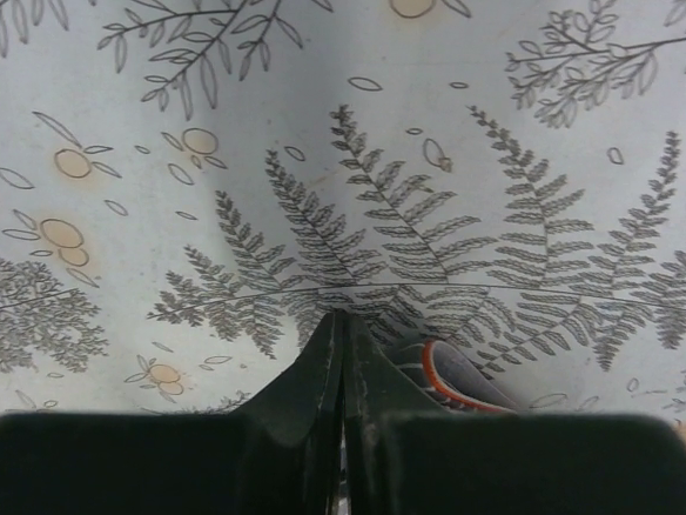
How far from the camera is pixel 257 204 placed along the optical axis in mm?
127

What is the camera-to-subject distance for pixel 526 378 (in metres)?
0.16

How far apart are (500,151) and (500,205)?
0.01 meters

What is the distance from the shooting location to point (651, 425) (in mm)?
34

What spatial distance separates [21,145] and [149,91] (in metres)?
0.04

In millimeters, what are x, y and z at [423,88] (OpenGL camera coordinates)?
(17, 35, -106)

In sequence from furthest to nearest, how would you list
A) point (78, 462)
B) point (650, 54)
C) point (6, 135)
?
point (6, 135) → point (650, 54) → point (78, 462)

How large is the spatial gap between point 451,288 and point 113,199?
9.2 centimetres

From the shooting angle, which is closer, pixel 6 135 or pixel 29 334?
pixel 6 135

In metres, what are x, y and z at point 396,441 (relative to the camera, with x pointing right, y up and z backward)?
(0.004, -0.012, -0.034)

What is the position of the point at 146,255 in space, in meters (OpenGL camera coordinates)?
(-0.054, 0.000, -0.140)

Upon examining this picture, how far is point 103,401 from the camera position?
0.19m

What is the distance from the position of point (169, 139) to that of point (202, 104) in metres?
0.01

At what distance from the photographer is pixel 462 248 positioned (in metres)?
0.13

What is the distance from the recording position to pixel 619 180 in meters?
0.12

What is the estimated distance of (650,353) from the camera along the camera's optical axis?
0.491 feet

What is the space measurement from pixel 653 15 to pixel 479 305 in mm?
79

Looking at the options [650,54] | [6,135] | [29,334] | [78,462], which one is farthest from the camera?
[29,334]

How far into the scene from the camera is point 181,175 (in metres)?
0.12

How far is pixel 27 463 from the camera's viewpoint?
3.3 centimetres

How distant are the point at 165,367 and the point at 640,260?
0.483ft

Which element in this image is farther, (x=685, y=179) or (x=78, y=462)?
(x=685, y=179)

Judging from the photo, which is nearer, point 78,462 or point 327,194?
point 78,462
